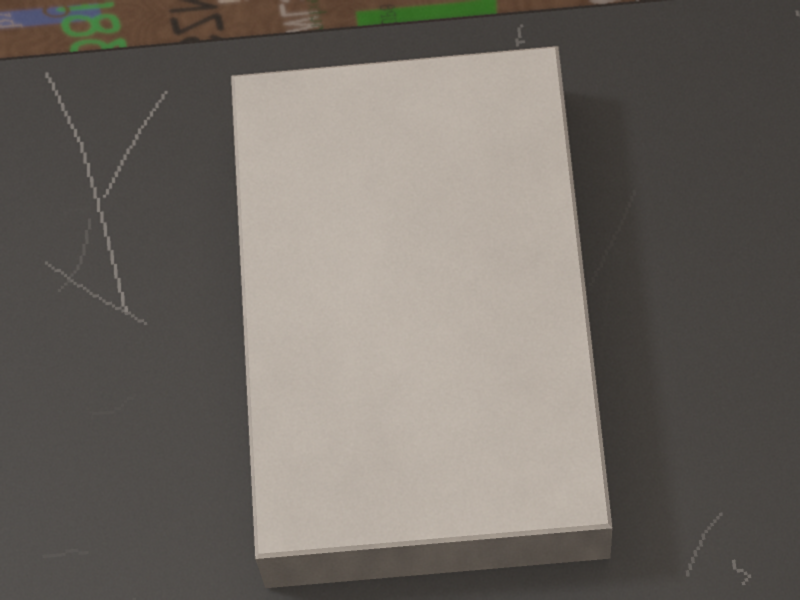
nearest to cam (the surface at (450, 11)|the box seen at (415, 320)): the box seen at (415, 320)
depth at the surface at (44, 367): 0.558 m
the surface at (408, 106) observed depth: 0.556 m
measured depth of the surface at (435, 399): 0.527 m
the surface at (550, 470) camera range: 0.519 m
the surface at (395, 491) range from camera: 0.519 m
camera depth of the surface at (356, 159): 0.551 m
